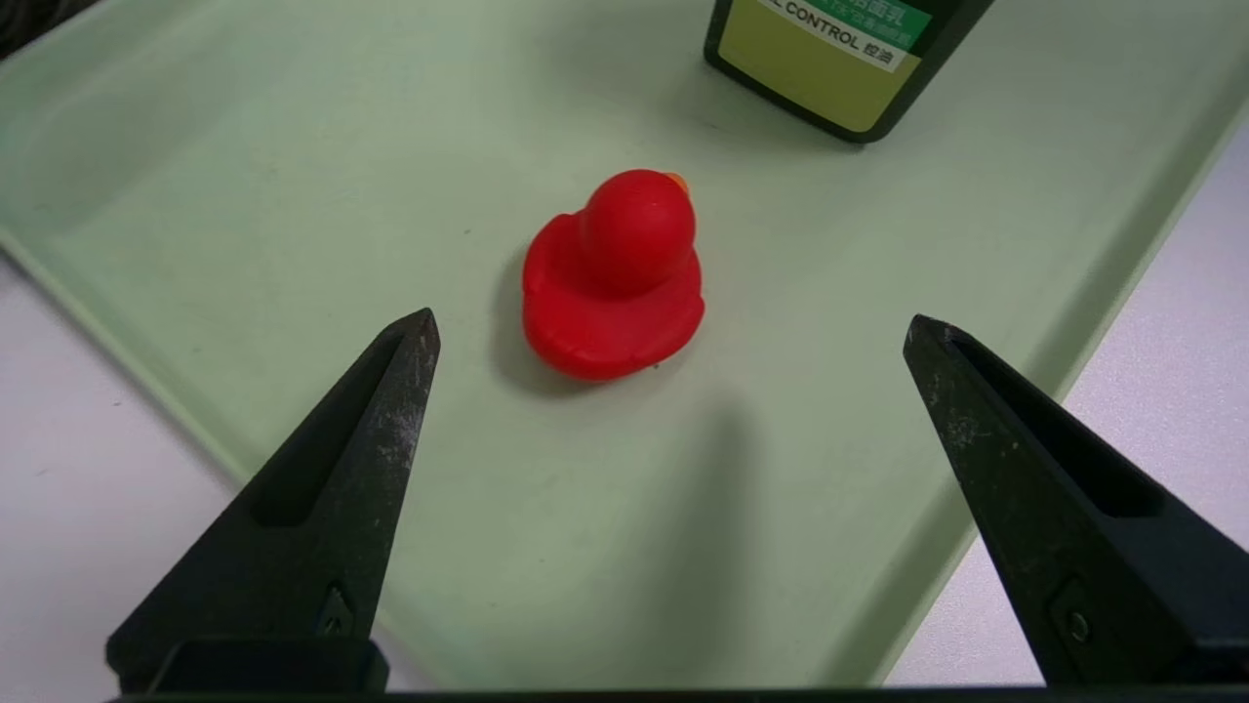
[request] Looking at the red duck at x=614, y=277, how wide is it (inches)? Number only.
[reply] 1.7
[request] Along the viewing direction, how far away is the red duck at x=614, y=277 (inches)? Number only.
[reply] 5.6
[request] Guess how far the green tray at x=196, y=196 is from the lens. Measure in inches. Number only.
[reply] 6.7
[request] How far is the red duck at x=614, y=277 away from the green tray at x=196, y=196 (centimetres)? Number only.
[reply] 12.0
